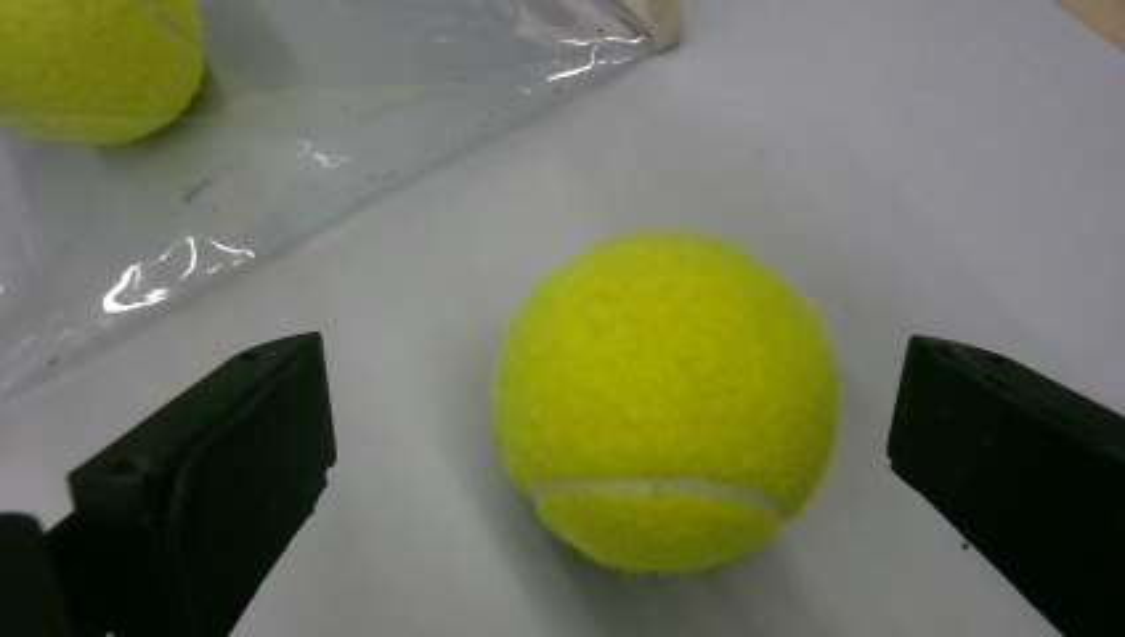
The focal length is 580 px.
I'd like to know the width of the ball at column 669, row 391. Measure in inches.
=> approximately 2.4 inches
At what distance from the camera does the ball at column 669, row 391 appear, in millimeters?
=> approximately 88 millimeters
